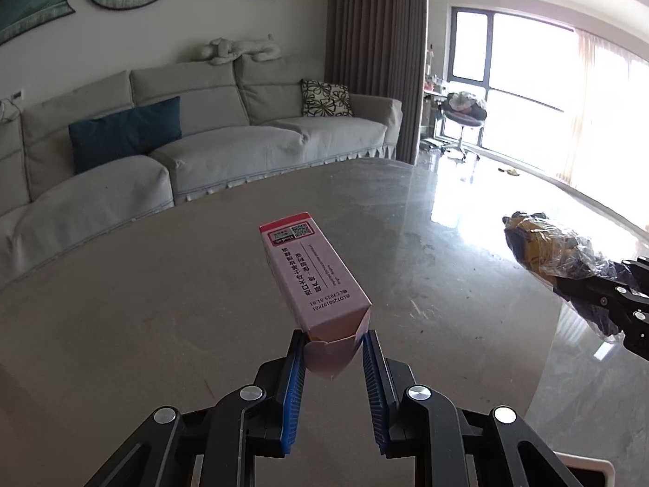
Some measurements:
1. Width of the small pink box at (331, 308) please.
Something like 2.9 cm.
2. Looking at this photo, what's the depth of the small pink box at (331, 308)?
Looks like 11.1 cm.
